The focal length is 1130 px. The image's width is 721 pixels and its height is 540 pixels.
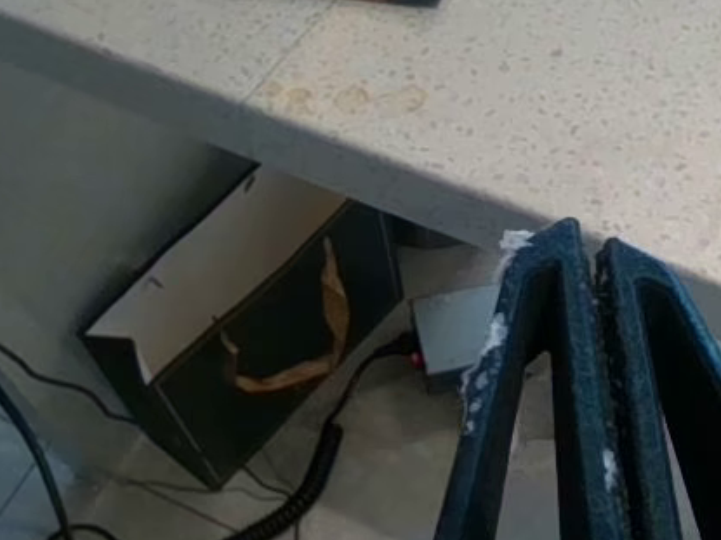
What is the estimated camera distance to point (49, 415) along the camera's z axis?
3.751 feet

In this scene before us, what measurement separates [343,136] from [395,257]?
0.841 m

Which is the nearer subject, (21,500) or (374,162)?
(374,162)

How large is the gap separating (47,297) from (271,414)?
1.004ft

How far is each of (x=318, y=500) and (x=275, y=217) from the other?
0.341 m

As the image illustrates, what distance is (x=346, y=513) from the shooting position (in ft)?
4.072

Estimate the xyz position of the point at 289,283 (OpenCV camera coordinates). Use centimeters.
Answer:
(-6.6, 1.4, 113.5)

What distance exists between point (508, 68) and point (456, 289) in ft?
2.881

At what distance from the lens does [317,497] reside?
1.248 m

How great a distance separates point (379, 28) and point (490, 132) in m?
0.070

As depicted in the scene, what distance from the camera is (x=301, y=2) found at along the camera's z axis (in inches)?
18.60

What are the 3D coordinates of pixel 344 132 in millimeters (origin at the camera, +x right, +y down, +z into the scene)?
(-4, -52, 436)

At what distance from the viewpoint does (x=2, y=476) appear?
51.29 inches

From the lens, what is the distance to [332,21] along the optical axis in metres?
0.467

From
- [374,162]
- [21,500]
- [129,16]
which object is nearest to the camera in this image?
[374,162]

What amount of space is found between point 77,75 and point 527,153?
0.643ft

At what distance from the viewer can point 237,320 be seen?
109.9 cm

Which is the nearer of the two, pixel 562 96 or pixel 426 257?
pixel 562 96

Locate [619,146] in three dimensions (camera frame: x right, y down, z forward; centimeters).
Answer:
(9.9, -4.7, 42.0)

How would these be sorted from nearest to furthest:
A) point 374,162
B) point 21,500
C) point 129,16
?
point 374,162, point 129,16, point 21,500

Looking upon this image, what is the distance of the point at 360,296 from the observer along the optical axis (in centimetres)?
124.0

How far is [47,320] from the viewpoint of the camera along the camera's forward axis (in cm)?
105.9
